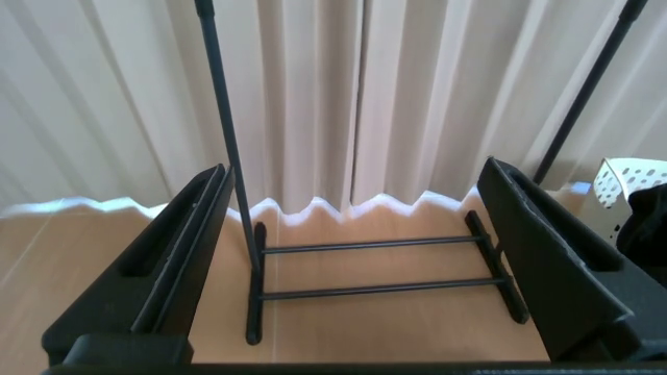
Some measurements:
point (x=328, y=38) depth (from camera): 0.888 meters
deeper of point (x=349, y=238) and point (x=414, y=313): point (x=349, y=238)
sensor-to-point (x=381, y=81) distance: 0.961 meters
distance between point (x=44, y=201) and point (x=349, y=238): 1.119 meters
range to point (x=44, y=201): 1.237 meters
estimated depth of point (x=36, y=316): 0.971 meters
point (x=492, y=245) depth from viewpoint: 1.137 meters
